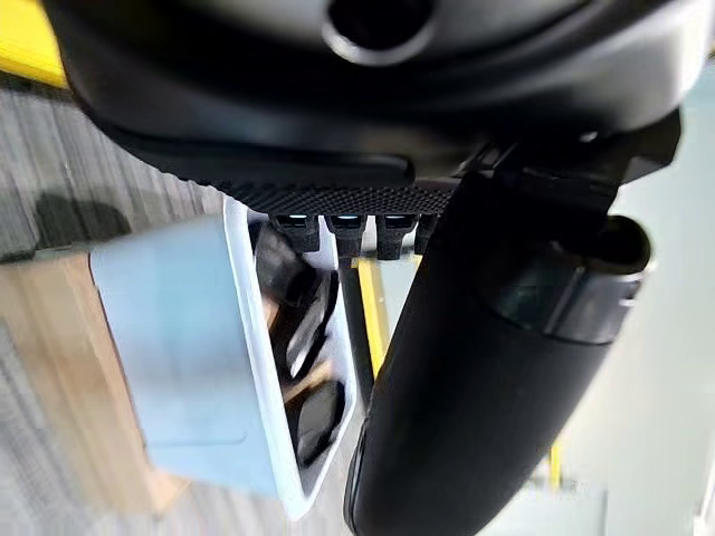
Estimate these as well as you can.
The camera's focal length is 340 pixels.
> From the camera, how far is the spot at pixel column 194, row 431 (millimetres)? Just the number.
535
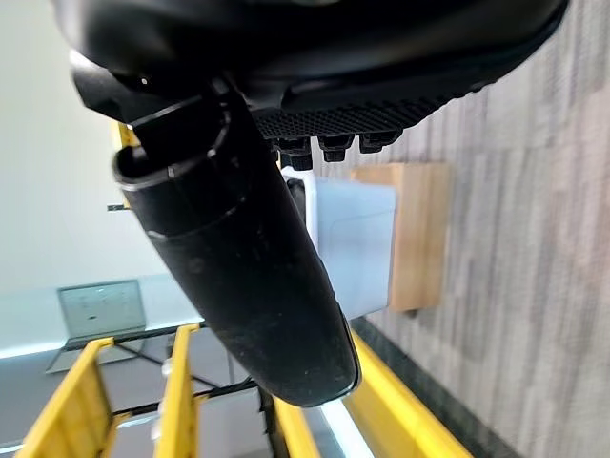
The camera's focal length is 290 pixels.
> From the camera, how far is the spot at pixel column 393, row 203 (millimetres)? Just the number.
888
